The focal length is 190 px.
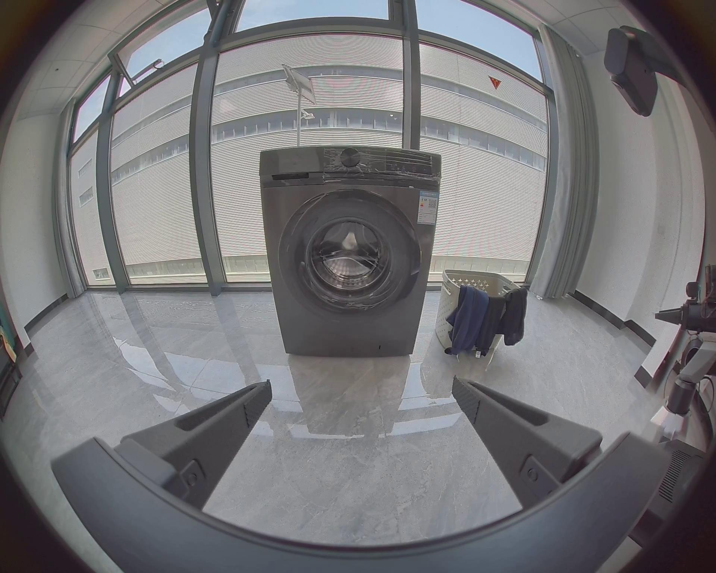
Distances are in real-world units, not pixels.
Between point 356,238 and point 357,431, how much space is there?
638 mm

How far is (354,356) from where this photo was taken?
840 mm

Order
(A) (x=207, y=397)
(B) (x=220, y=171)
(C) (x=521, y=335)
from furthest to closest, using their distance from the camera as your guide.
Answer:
(B) (x=220, y=171) → (C) (x=521, y=335) → (A) (x=207, y=397)

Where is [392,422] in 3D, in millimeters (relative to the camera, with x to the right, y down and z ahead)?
(119, 461, 572)

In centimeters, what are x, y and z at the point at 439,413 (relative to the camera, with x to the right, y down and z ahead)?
(29.4, 45.9, 58.9)

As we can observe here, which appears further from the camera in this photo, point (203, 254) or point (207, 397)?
point (203, 254)

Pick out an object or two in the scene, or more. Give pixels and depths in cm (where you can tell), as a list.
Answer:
- basket (477, 283)
- machine (348, 250): 65.1 cm

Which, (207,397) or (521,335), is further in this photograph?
(521,335)

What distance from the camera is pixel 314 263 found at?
66.3 centimetres

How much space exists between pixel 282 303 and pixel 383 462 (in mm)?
640

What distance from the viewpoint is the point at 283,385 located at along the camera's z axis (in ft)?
2.277

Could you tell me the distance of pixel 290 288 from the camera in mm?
668

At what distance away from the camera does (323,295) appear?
0.694 metres

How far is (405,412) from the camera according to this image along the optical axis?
604 millimetres

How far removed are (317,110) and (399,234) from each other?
3.658ft

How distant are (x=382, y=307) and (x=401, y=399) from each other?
0.359 m

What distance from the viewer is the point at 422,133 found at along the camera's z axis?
3.612ft

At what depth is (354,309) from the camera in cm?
72.7
